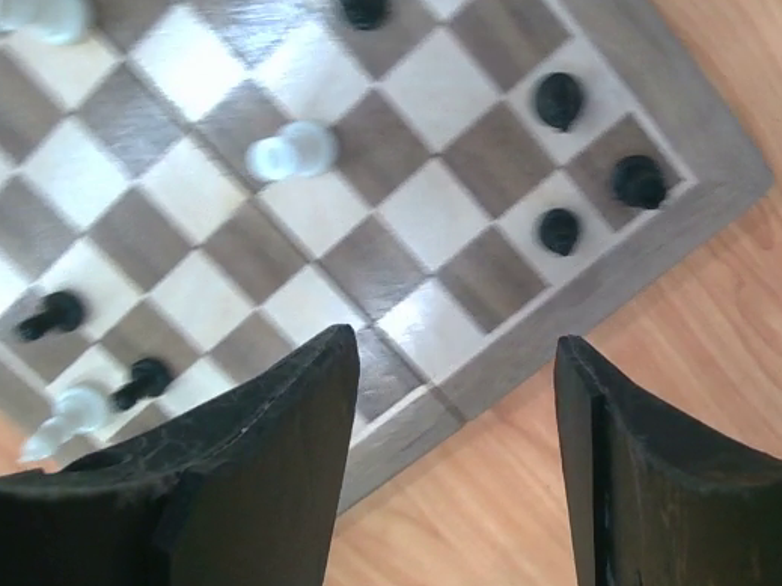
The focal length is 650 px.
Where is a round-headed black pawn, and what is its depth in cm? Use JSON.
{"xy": [638, 181], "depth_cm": 21.0}
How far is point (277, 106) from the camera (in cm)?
21.8
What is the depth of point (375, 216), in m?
0.228
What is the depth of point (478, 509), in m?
0.290
